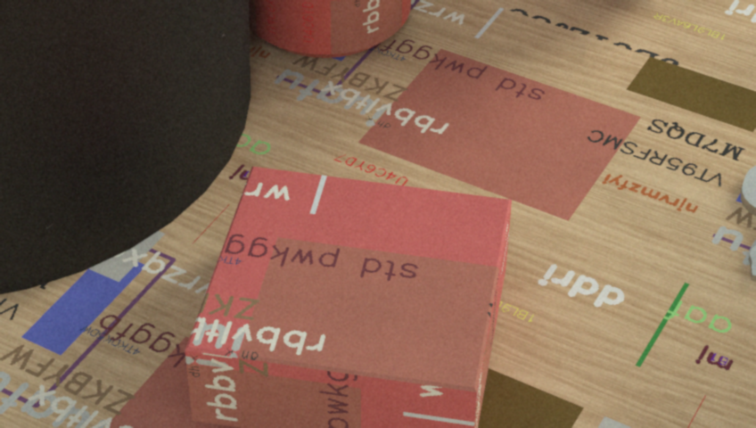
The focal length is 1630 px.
Checking: how far is pixel (94,31) from the box at (349,306)?
101 millimetres.
camera distance: pixel (576,159) less than the box at (349,306)? Yes or no?
No.
Can you tell how far pixel (264,413) is from the camera?
442 millimetres.
